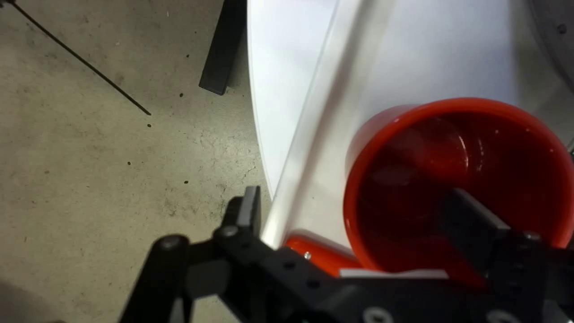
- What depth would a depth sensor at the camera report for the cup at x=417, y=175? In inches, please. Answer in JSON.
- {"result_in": 8.1}
